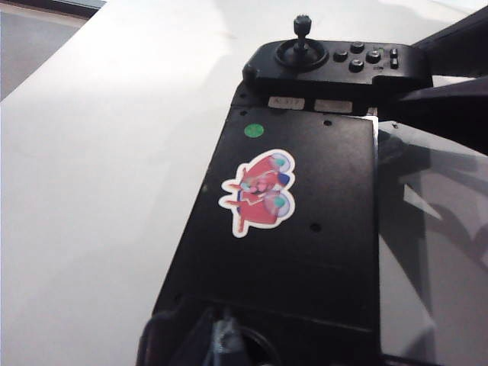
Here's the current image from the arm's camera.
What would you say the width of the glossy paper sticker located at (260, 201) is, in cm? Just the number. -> 3.5
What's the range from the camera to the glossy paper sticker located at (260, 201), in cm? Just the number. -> 15.4
